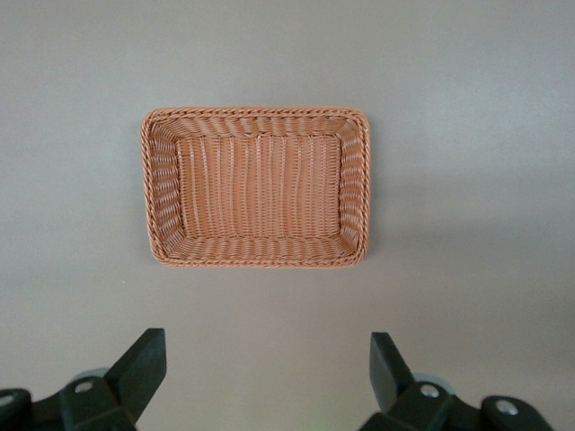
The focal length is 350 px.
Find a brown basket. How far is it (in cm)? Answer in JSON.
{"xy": [252, 186], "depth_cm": 58.8}
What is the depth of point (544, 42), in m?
0.553
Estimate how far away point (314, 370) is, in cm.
64.4
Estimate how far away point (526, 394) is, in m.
0.648
